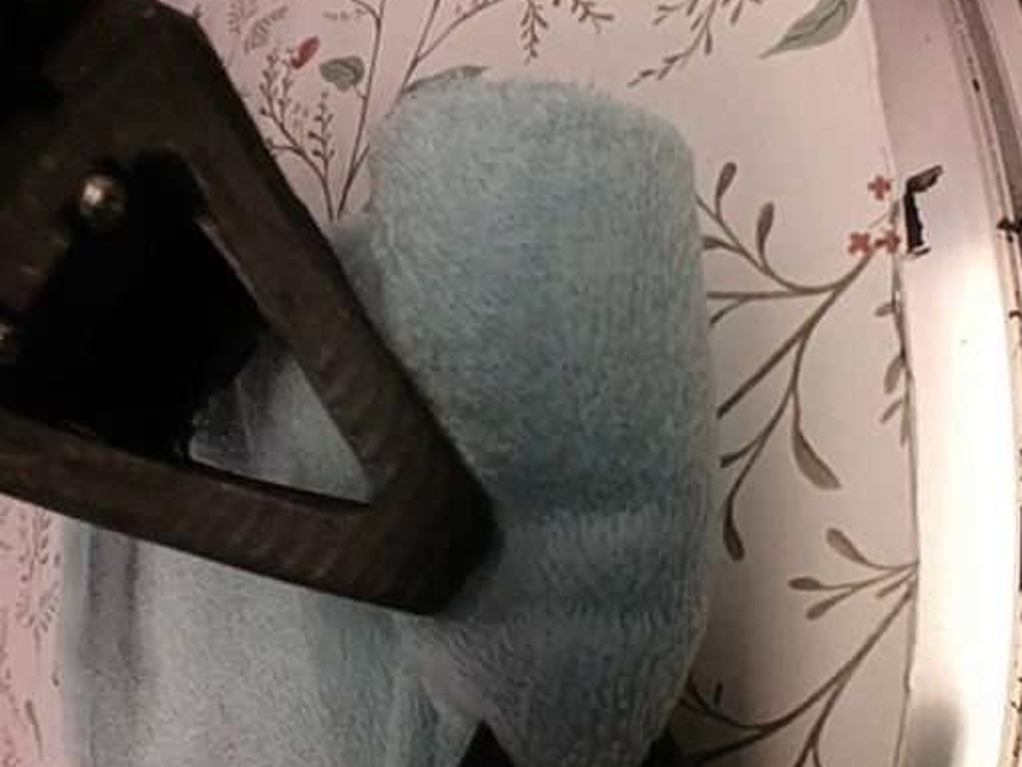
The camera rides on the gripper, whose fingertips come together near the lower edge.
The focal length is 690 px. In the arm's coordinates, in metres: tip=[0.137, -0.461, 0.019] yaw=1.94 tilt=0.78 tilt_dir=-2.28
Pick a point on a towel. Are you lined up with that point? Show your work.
Towel: at (282, 729)
Spot straight below the gripper: (574, 740)
Error right in the image ≈ -0.076 m
Error up in the image ≈ -0.013 m
Image right, in the arm's axes = (cos(yaw), sin(yaw)) = (cos(1.94), sin(1.94)) = (-0.361, 0.933)
Image up, in the arm's axes = (-sin(yaw), cos(yaw)) = (-0.933, -0.361)
Move = error right × image right + error up × image up = -0.076 × (-0.361, 0.933) + (-0.013) × (-0.933, -0.361) = (0.040, -0.066) m
New position = tip + move = (0.137, -0.461) + (0.040, -0.066) = (0.177, -0.527) m
Distance to move = √(0.040² + (-0.066)²) = 0.077 m
Lined up (within 0.02 m)? 0.077 ≥ 0.02, so no
